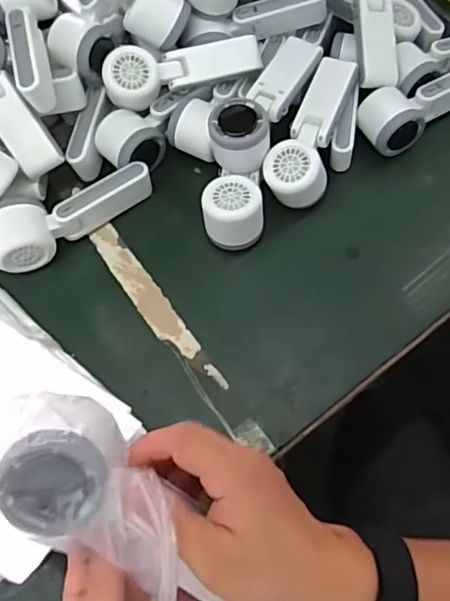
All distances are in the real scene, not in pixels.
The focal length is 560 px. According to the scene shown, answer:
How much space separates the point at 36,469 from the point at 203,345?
0.23 meters

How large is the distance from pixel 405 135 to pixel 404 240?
0.372ft

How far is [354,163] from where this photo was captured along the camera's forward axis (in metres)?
0.58

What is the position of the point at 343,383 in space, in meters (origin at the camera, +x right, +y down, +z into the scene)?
(0.107, 0.072, 0.502)

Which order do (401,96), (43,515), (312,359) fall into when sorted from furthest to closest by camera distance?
(401,96), (312,359), (43,515)

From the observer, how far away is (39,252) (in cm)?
54.9

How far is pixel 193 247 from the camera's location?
57.0cm

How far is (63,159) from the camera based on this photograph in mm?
565

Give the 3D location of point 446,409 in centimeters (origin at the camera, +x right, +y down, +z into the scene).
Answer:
(50.8, 24.1, 127.3)

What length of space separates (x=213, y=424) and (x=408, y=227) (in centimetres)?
27.6

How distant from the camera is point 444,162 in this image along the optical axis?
573 millimetres

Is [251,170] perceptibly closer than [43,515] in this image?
No

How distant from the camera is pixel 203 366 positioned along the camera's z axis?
0.52 meters

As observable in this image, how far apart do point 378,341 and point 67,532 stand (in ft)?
1.03

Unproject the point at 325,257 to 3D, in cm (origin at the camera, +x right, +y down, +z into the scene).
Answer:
(10.3, -4.6, 55.8)

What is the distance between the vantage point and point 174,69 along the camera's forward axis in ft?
1.88

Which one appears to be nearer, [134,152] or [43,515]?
[43,515]

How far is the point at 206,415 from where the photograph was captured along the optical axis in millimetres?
503

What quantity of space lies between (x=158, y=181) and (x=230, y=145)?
0.12m

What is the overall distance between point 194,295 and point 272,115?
0.643 ft

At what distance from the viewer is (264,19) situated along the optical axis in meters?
0.59

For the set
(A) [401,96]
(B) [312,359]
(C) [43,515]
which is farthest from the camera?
(A) [401,96]
